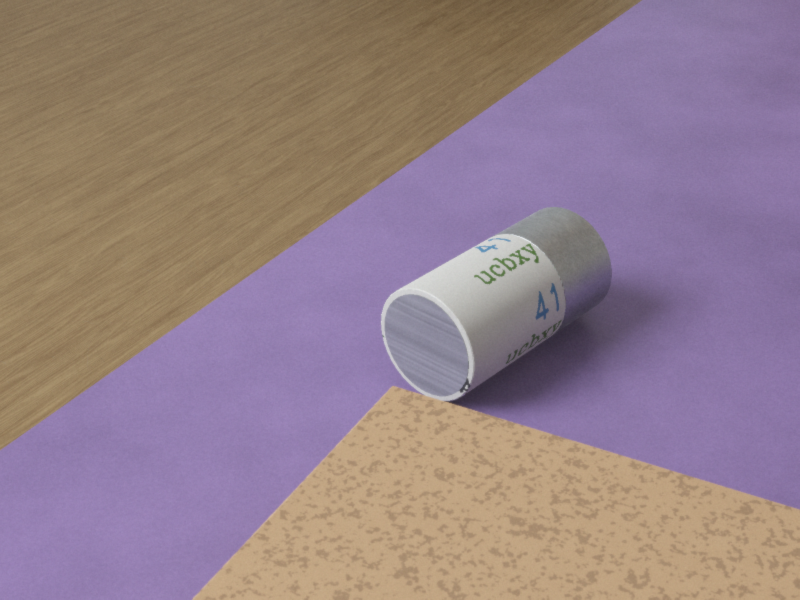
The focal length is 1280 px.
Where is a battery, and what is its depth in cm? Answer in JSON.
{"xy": [495, 302], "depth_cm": 26.6}
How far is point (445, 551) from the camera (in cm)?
20.0
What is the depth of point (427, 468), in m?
0.217
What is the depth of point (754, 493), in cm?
24.7
